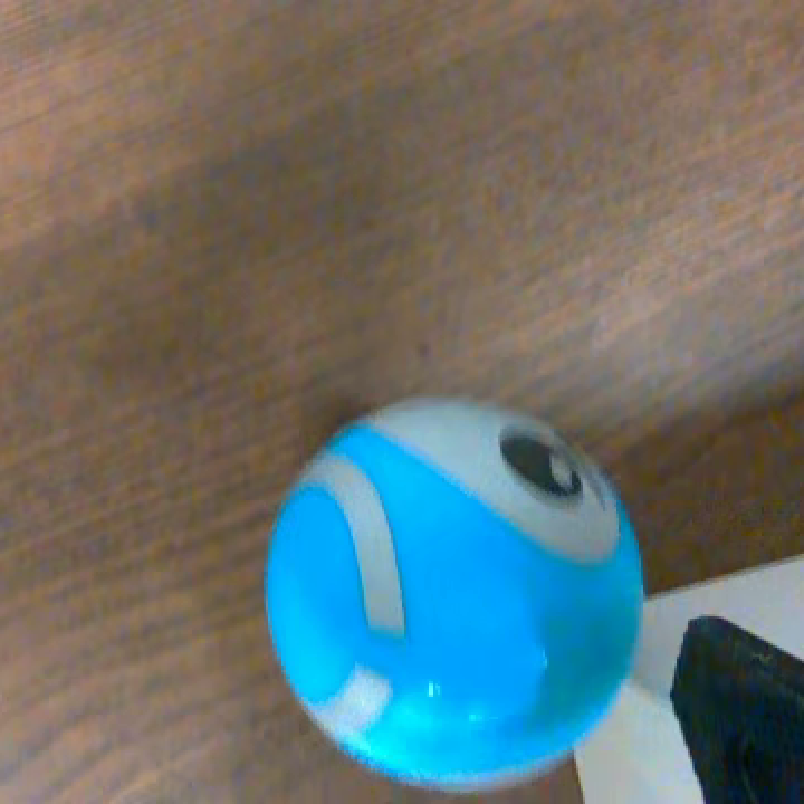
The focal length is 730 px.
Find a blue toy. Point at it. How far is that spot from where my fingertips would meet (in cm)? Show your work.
Where the fingertips would meet: pixel (330, 660), depth ≈ 9.5 cm
Blue toy: pixel (456, 570), depth ≈ 9.4 cm
Ahead = object depth − fingertip depth = 9.4 − 9.5 = -0.1 cm
Right of the fingertips ≈ 1.6 cm
Down from the fingertips ≈ -1.2 cm
Distance = √(ahead² + right² + down²) = √((-0.1)² + 1.6² + (-1.2)²) = 2.0 cm
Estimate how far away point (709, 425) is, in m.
0.161
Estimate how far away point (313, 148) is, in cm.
15.3
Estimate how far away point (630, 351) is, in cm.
16.0
